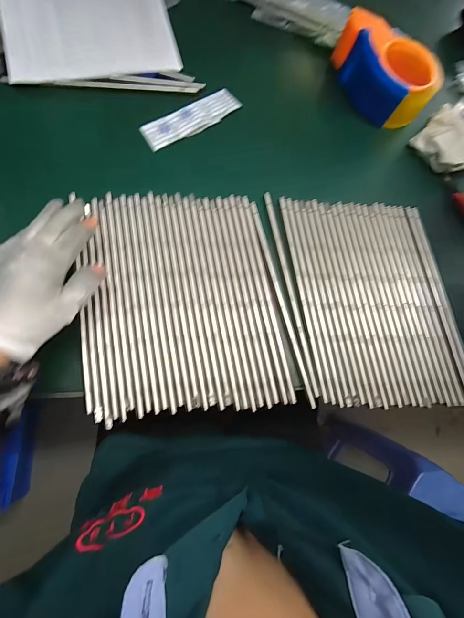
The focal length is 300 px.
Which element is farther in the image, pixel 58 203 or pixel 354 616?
pixel 58 203

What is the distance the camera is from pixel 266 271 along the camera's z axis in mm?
349

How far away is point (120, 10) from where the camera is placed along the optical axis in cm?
41.0

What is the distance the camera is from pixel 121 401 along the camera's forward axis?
0.301m

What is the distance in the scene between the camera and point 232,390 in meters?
0.314

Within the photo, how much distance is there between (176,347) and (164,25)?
0.450m

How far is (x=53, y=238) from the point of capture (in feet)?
0.893

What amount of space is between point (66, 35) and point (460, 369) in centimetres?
64.0

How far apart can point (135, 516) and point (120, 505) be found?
0.024 metres

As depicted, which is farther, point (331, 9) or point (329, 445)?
point (329, 445)

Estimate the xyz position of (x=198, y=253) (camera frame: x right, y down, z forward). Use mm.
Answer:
(-38, -64, 347)

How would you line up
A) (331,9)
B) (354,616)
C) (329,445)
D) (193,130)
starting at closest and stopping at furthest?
(354,616) → (193,130) → (331,9) → (329,445)

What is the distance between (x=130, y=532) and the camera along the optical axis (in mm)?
212

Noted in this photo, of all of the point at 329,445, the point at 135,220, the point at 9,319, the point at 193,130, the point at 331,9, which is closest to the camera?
the point at 9,319

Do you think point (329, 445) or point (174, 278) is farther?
point (329, 445)

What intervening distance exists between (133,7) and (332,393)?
572mm

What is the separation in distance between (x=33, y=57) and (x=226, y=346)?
0.436 m

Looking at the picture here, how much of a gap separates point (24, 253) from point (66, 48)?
32.3 centimetres

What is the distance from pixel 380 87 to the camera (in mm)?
389

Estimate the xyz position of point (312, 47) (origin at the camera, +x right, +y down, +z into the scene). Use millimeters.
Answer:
(120, -387, 444)

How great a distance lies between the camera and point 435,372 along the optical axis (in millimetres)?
339

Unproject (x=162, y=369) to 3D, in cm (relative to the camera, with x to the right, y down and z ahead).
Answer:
(-7.2, 6.2, 31.2)

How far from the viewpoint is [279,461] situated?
308mm
